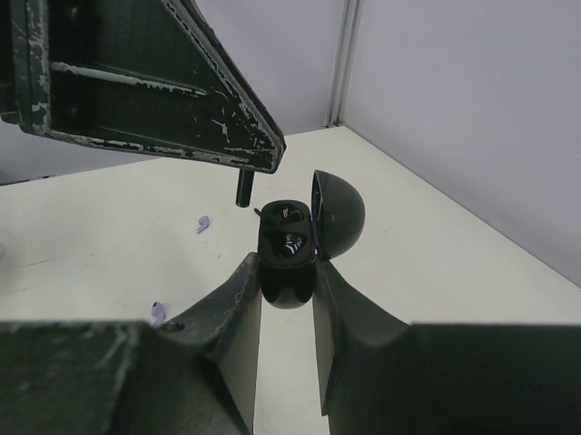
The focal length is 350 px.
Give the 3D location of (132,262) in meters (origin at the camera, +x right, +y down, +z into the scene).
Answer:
(-0.207, 0.055, 0.455)

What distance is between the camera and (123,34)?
0.375ft

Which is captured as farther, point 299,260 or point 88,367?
point 299,260

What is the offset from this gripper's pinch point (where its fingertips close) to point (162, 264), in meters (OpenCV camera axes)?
(-0.166, 0.040, 0.308)

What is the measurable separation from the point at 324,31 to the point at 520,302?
64.8 cm

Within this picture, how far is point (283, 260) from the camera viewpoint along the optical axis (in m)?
0.122

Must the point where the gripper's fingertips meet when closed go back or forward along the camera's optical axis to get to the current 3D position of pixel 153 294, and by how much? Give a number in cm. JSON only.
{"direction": "forward", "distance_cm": 27.0}

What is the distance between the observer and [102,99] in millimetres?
121

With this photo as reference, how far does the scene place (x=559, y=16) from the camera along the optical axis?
17.95 inches

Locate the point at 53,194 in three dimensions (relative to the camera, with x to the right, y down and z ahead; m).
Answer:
(-0.374, -0.040, 0.548)

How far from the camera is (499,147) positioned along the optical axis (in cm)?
56.7

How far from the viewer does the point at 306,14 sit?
0.725 m

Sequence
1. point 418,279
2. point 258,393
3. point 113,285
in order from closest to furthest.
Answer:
1. point 258,393
2. point 113,285
3. point 418,279

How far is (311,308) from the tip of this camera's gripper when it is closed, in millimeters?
291

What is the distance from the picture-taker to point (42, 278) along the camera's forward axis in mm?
422

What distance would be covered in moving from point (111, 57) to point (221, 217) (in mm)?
432

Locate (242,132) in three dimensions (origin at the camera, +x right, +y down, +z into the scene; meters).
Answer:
(-0.018, -0.032, 0.131)

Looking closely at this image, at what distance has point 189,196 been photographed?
1.892 ft

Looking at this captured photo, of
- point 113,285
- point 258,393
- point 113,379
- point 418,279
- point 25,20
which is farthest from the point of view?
point 418,279

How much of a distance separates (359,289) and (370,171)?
1.014 ft

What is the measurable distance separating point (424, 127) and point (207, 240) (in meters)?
0.470

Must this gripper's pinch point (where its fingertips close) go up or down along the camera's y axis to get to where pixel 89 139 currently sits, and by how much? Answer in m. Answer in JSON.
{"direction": "up", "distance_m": 0.045}

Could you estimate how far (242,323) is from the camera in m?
0.083

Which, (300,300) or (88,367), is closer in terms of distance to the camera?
(88,367)

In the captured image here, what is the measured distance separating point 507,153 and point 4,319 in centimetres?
71.2

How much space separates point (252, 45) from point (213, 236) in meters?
0.430

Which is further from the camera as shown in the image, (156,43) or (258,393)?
(258,393)
